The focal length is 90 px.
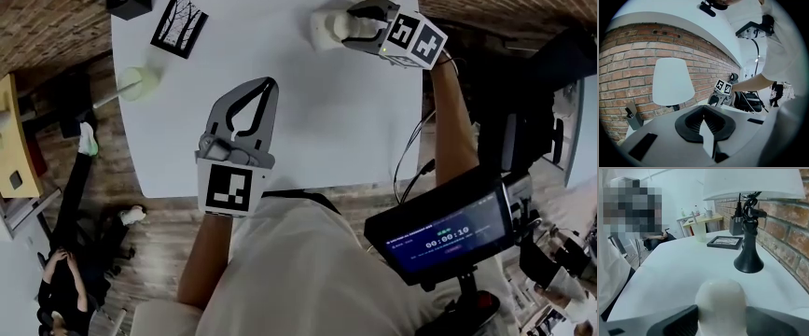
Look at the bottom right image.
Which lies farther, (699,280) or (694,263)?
(694,263)

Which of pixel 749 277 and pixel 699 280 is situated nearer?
pixel 749 277

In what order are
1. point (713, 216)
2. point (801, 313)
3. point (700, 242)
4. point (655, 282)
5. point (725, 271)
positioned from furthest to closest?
point (713, 216) > point (700, 242) > point (655, 282) > point (725, 271) > point (801, 313)

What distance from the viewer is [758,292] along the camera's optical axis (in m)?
0.172

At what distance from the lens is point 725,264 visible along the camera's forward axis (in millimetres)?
292

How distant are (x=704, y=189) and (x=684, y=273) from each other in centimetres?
24.6

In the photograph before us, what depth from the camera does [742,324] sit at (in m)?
0.070

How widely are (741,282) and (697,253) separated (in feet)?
0.786

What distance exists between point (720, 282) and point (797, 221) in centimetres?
24.1

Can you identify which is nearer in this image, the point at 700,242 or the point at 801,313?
the point at 801,313

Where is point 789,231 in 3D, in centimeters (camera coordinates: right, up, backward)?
(22.7, 6.6, -17.7)

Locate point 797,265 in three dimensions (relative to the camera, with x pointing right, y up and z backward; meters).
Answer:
(0.240, -0.027, -0.156)

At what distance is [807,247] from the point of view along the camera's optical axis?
0.123 meters

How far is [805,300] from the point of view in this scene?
0.345 feet

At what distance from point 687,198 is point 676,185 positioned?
416 millimetres

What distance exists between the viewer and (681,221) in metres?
2.037

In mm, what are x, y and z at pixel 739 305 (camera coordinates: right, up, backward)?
(34, -53, -74)

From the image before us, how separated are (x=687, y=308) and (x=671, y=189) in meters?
2.545

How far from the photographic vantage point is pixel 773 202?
22.7 cm

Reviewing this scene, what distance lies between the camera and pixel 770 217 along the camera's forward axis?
25.8 centimetres

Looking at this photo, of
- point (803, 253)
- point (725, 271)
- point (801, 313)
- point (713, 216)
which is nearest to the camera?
point (801, 313)

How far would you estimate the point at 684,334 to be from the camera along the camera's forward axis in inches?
2.37

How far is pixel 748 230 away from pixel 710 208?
2.327m
